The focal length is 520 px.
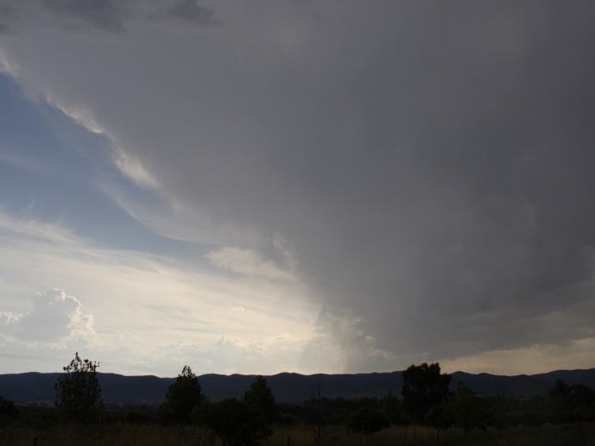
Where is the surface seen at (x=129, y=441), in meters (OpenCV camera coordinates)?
(-6.83, 8.98, 21.54)

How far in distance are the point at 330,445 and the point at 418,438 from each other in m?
13.4

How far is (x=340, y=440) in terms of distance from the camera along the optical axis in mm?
28677

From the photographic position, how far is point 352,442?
28.3 meters

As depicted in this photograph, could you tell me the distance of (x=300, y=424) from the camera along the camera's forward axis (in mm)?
46768

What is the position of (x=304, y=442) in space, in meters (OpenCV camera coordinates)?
(0.40, 11.93, 27.88)

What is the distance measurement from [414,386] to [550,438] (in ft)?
135

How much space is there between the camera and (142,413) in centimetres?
5383

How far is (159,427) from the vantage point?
29672 millimetres

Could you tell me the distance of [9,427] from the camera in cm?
2345

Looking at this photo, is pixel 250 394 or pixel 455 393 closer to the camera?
pixel 250 394

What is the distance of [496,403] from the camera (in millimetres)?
63875

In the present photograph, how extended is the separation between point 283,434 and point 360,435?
5.59 metres

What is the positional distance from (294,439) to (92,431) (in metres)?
10.5

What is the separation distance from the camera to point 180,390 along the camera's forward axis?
128ft

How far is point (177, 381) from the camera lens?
39.3 m

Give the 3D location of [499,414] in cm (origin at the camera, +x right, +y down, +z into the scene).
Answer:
(2464, 2357, 6138)

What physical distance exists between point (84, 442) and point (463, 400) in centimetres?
3461

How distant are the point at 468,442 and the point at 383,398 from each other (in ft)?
137
